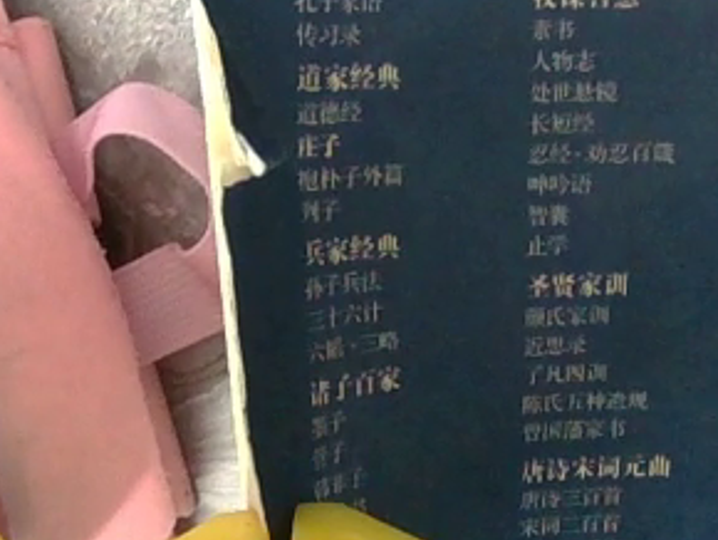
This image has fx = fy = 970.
extra depth of the spot at [48, 300] over the spot at [496, 216] ... 3.7 inches.
nearest pick (the spot at [454, 437], the spot at [226, 402]) ... The spot at [454, 437].
depth reading for the spot at [466, 405] ... 5.4 inches.
depth to the spot at [209, 481] ... 10.0 inches.
the spot at [449, 385] depth value ... 5.4 inches.
straight-line distance the spot at [496, 216] to the spot at [48, 300] ... 5.2 inches.
